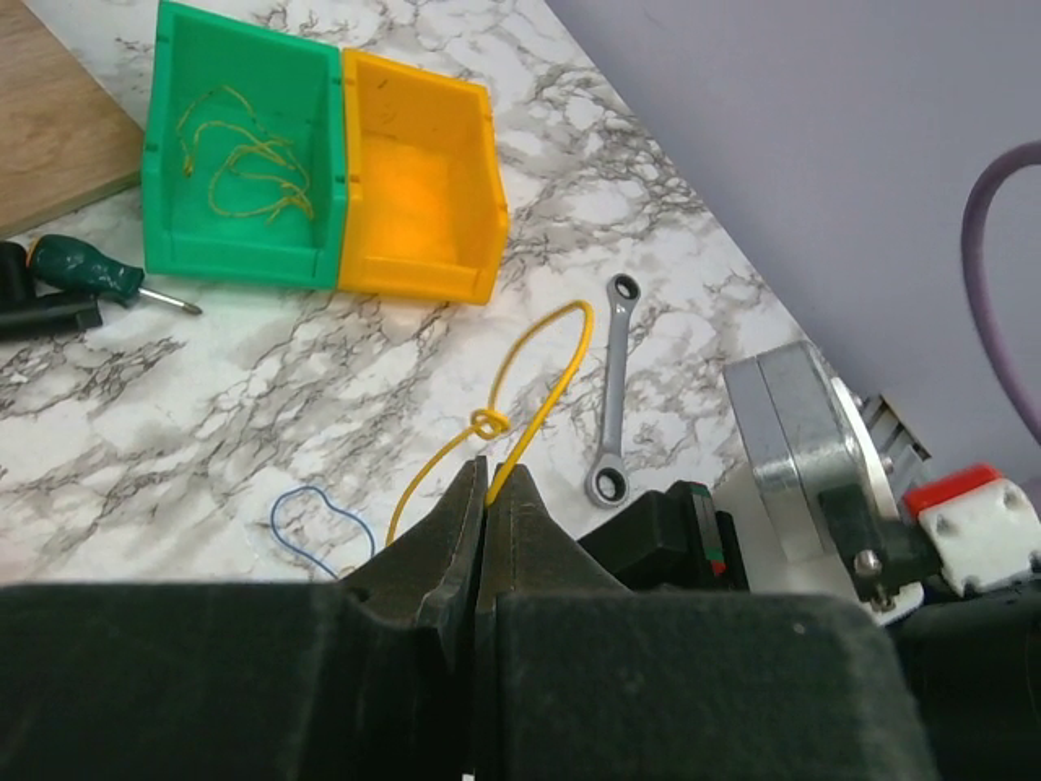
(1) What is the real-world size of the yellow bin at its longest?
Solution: Maybe 183 millimeters.
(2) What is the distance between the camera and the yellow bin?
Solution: Roughly 548 millimeters from the viewpoint.
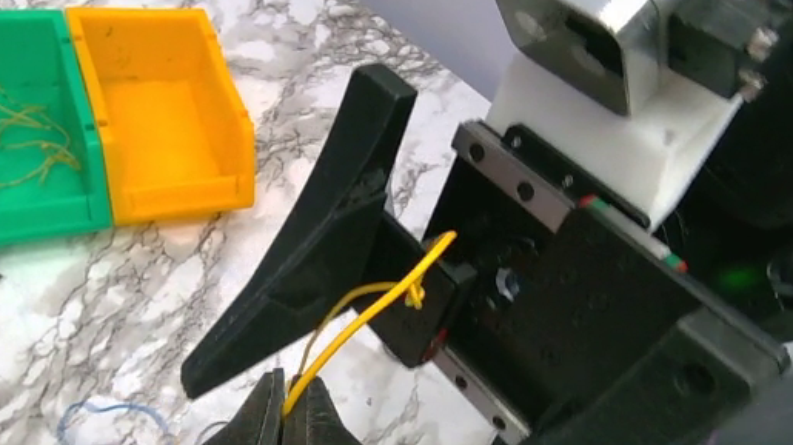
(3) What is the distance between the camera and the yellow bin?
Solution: Roughly 567 millimeters from the viewpoint.
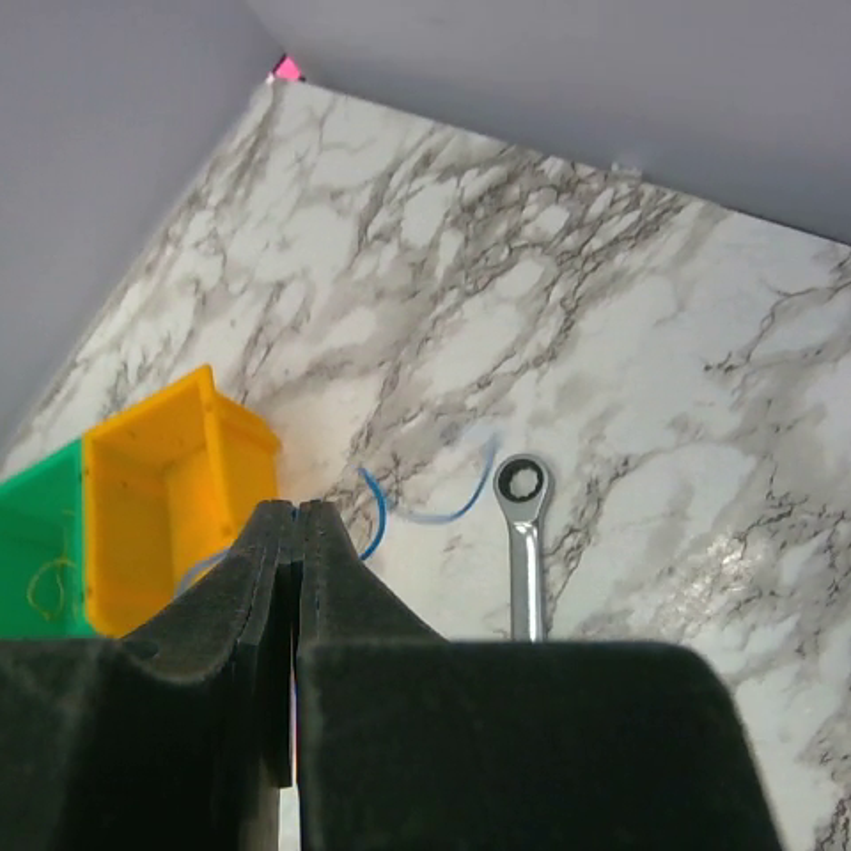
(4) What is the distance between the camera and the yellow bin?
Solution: Roughly 551 millimeters from the viewpoint.
